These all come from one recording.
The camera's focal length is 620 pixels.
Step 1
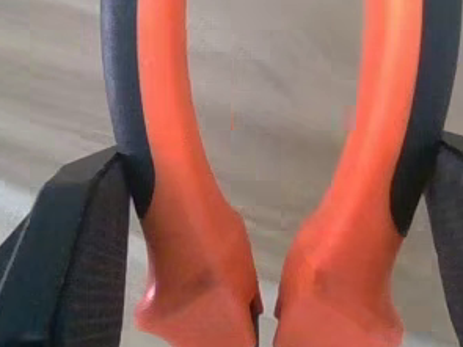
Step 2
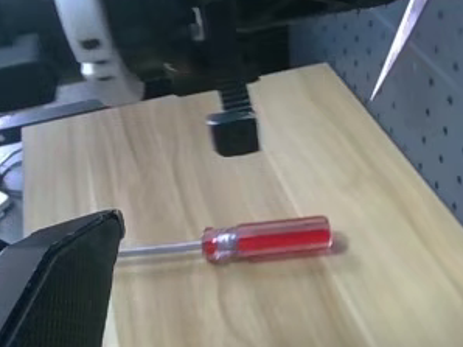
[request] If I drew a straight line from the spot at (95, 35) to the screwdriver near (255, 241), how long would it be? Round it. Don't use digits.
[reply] Twenty-four centimetres
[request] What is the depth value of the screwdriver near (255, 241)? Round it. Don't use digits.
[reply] Forty centimetres
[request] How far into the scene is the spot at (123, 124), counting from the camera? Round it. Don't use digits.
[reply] Fifty-six centimetres
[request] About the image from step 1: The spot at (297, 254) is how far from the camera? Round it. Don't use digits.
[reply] Nine centimetres
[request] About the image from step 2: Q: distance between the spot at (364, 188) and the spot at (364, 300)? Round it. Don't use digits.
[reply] Eleven centimetres
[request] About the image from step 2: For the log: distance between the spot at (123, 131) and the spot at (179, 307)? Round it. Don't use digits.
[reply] Twenty-one centimetres
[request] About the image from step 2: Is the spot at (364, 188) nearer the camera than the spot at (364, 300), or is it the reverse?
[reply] The spot at (364, 300)
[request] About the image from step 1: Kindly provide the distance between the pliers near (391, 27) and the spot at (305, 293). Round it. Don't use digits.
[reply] Four centimetres
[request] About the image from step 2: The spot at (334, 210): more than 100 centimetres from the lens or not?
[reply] No
